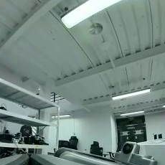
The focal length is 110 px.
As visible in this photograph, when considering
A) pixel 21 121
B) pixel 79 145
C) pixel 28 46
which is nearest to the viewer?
pixel 21 121

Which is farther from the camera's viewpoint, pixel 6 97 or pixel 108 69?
pixel 108 69

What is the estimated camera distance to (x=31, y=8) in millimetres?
1441

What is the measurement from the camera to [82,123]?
566.6 centimetres

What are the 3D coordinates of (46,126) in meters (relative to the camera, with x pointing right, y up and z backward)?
(-0.761, -1.026, -2.309)

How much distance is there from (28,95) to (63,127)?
481.4 cm

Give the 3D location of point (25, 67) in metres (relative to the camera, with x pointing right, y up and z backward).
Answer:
(-1.376, 0.440, -2.495)

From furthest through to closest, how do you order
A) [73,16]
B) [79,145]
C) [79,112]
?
1. [79,112]
2. [79,145]
3. [73,16]

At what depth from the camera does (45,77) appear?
3.049 meters

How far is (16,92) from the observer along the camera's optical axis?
1514mm

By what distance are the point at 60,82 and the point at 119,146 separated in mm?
4880

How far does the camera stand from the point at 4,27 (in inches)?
60.18

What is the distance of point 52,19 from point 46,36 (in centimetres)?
36.3

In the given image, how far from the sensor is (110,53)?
2.685 metres

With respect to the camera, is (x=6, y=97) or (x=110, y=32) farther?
(x=110, y=32)

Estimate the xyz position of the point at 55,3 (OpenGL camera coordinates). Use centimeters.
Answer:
(-24.7, 105.5, -132.2)

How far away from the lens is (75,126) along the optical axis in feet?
18.648

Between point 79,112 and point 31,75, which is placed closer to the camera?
point 31,75

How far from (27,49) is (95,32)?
1.390 meters

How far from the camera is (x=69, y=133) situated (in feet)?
18.443

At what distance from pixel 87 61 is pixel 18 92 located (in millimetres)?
1809

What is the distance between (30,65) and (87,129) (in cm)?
437.6

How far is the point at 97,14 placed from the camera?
182.1cm
